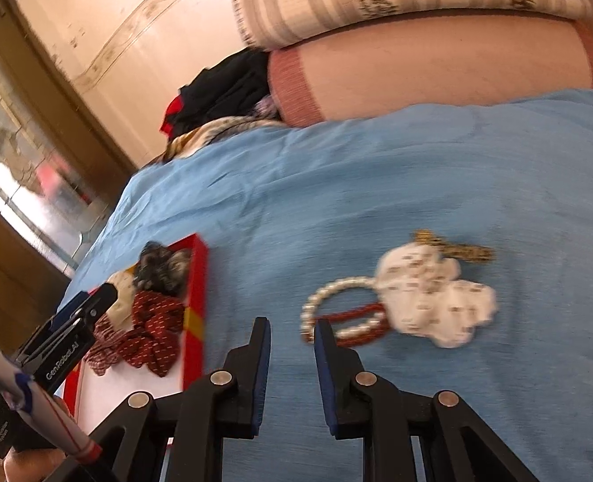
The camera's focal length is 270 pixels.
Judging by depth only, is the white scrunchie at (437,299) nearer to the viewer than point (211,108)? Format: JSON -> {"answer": true}
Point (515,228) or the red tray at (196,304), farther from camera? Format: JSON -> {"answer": "red tray at (196,304)"}
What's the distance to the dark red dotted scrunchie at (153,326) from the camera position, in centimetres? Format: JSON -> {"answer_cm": 24.7}
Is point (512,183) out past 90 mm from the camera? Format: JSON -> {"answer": true}
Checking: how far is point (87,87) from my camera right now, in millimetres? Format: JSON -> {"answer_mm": 815}
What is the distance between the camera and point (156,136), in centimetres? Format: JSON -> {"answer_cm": 107.0}
